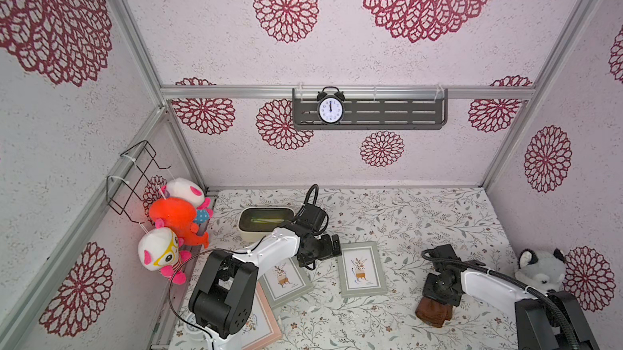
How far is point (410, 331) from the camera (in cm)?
87.3
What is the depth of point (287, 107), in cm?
100.4
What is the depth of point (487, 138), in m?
1.11
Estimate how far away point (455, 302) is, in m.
0.83
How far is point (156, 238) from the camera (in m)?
0.82
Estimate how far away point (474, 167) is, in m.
1.21
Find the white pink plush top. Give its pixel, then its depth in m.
(187, 189), 0.961 m
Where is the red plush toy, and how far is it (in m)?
(172, 213), 0.897 m
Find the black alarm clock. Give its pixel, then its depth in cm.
(330, 100), 90.6 cm
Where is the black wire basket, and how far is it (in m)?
(125, 190), 0.765 m
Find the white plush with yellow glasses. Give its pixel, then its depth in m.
(159, 247), 0.818 m
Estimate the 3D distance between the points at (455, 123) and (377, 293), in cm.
65.9
